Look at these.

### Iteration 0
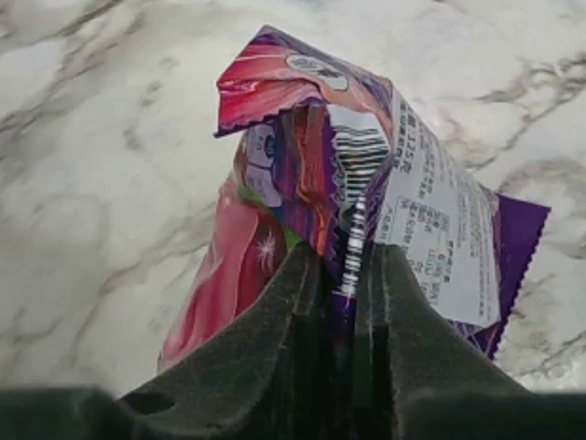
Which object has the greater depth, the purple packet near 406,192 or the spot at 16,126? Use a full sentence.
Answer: Of the purple packet near 406,192 and the spot at 16,126, the one with the larger depth is the spot at 16,126.
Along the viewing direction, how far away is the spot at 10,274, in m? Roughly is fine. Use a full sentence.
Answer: The depth of the spot at 10,274 is 0.31 m.
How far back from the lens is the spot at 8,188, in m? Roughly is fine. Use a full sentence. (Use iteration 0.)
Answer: From the lens, the spot at 8,188 is about 0.31 m away.

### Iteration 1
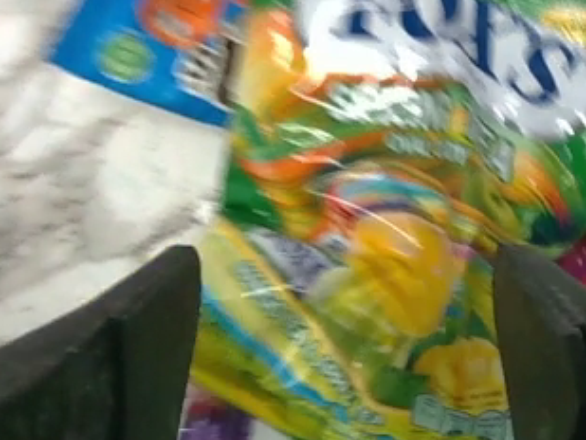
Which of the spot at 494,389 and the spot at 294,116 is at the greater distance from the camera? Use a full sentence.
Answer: In terms of distance to the camera, between the spot at 494,389 and the spot at 294,116 the larger belongs to the spot at 294,116.

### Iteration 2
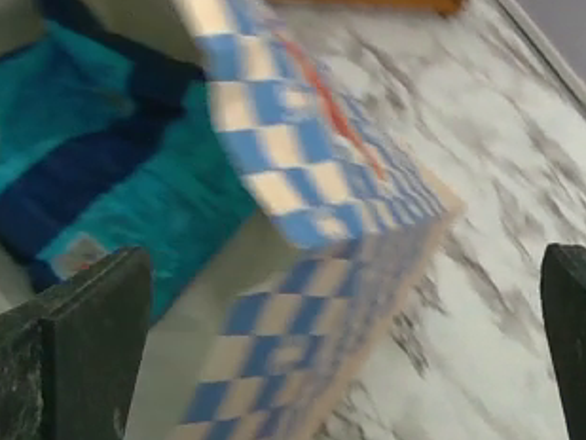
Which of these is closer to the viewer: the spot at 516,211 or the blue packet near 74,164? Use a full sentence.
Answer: In the depth comparison of the spot at 516,211 and the blue packet near 74,164, the closer one is the blue packet near 74,164.
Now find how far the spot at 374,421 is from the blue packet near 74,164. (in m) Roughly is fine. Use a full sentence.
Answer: Measured point to point, the blue packet near 74,164 and the spot at 374,421 are 0.23 m apart.
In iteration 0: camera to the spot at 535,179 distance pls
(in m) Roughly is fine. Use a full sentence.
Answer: The camera is separated from the spot at 535,179 by 0.31 m.
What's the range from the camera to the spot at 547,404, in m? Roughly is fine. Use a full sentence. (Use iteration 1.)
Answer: The estimated depth of the spot at 547,404 from the camera is 0.11 m.
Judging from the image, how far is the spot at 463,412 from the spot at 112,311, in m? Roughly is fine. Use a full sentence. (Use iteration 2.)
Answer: A straight line from the spot at 463,412 to the spot at 112,311 would be 0.39 m long.
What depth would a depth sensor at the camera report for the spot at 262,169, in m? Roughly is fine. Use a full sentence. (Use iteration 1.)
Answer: From the lens, the spot at 262,169 is about 0.23 m away.
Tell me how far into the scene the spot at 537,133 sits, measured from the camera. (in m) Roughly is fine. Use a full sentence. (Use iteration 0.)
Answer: The camera is separated from the spot at 537,133 by 0.31 m.
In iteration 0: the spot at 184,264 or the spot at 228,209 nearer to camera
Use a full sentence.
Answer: Of the spot at 184,264 and the spot at 228,209, the one in front from the camera's view is the spot at 228,209.
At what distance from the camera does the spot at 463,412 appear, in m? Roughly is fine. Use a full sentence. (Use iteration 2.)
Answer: The range from the camera to the spot at 463,412 is 0.48 m.
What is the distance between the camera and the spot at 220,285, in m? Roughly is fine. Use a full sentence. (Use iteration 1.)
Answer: The range from the camera to the spot at 220,285 is 0.22 m.
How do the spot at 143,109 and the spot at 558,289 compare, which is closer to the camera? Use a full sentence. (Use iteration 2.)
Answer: In the comparison between the spot at 143,109 and the spot at 558,289, the closer to the camera is the spot at 558,289.
